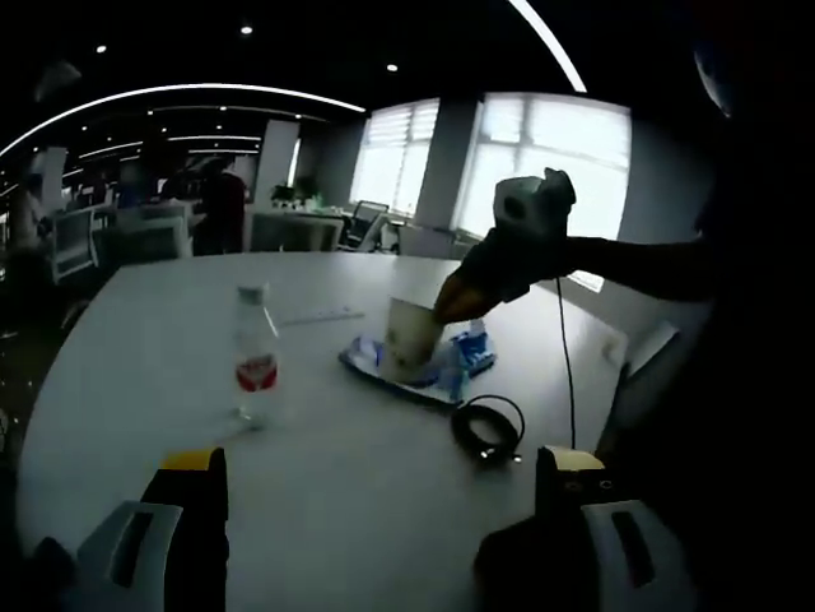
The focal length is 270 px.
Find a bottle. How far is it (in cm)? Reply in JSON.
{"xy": [256, 334], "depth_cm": 24.2}
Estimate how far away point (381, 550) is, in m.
0.187
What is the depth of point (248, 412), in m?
0.287
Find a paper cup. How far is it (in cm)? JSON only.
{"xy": [411, 334], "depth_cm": 26.9}
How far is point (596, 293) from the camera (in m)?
1.724
